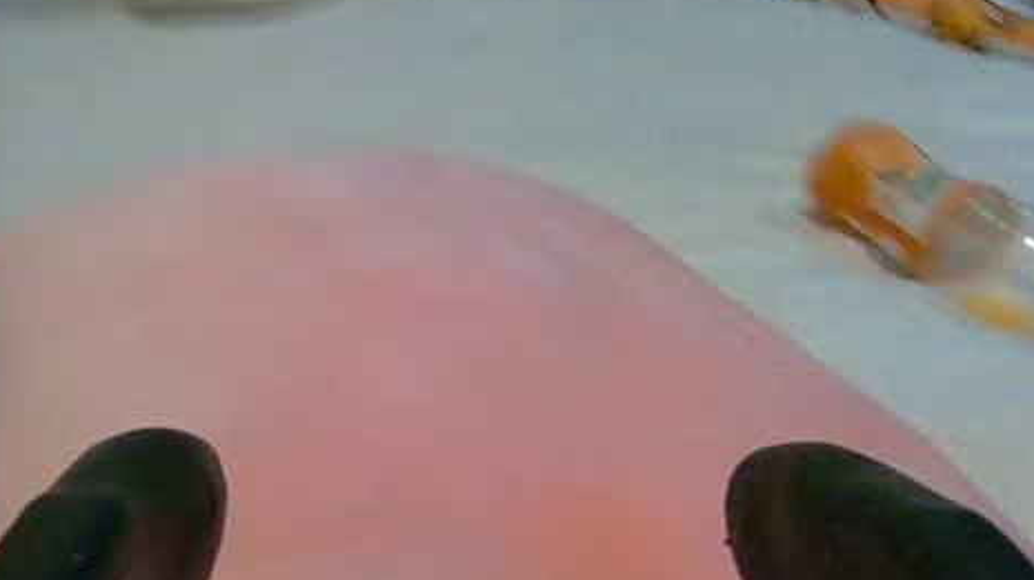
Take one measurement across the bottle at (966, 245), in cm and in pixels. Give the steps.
True span ≈ 6.3 cm
Endpoints: (943, 288), (997, 189)
Apparent span = √((997 − 943)² + (288 − 189)²) = 113 px
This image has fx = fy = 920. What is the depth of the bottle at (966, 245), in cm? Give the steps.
Distance from the camera = focal length × true span / apparent span = 920 × 6.3 / 113 = 51.3 cm
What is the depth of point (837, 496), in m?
0.088
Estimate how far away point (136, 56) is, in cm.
87.7
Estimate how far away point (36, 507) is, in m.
0.075
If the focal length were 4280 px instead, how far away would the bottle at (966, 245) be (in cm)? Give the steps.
Distance from the camera = focal length × true span / apparent span = 4280 × 6.3 / 113 = 238.6 cm
